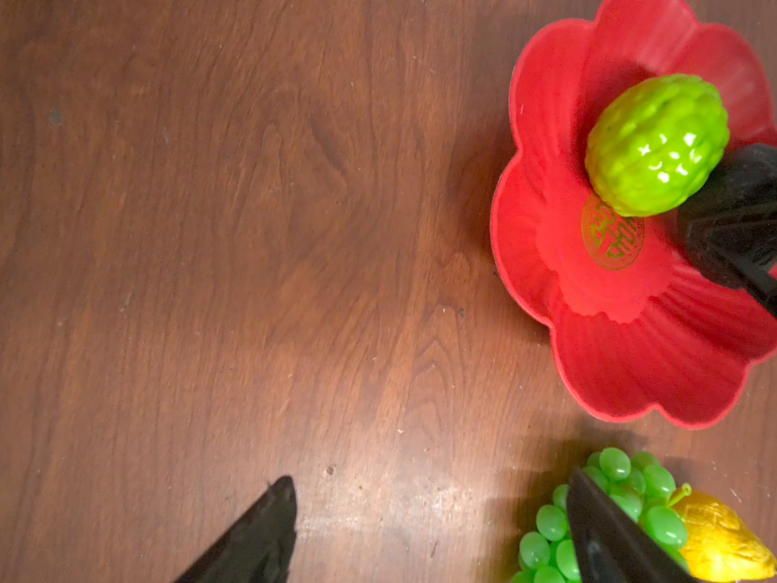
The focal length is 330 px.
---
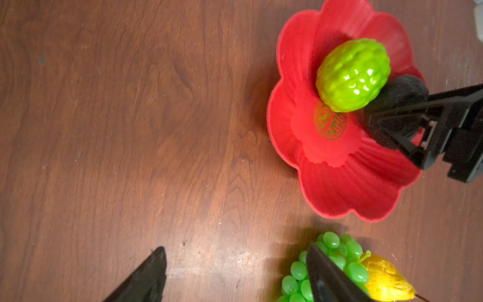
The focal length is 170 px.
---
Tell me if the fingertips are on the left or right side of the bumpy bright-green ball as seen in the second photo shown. left
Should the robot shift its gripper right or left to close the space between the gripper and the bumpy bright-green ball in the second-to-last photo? right
